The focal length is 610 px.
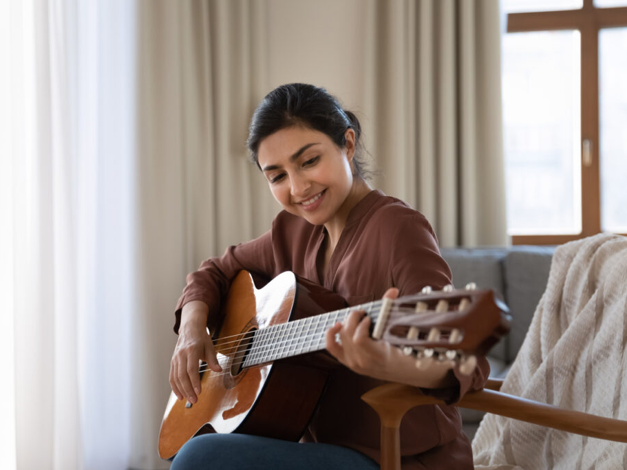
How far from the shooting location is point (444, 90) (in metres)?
2.92

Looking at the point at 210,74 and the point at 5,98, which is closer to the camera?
the point at 5,98

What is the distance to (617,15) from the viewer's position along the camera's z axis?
10.2ft

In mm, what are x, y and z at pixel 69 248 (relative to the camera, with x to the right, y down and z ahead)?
(-868, 49, 2199)

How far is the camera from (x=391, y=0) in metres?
2.97

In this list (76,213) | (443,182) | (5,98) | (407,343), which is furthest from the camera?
(443,182)

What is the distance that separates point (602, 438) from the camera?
42.8 inches

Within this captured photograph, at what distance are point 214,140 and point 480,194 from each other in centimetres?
134

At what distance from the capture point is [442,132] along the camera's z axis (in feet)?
9.64

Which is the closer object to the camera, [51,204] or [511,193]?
[51,204]

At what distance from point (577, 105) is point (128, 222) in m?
2.33

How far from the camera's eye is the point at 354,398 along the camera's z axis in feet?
3.79

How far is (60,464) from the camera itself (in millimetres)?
2129

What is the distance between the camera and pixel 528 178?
328cm

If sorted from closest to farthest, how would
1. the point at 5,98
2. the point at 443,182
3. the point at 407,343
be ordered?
the point at 407,343, the point at 5,98, the point at 443,182

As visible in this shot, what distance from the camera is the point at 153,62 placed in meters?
2.84

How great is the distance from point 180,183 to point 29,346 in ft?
3.61

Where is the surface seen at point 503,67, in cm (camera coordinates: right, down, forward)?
(94, -83, 301)

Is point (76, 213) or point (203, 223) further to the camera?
point (203, 223)

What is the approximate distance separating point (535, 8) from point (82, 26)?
2.25 meters

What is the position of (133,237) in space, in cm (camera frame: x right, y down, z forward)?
(-80, 1, 274)

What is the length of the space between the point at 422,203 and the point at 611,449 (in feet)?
5.97

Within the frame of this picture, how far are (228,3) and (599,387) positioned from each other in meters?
2.43
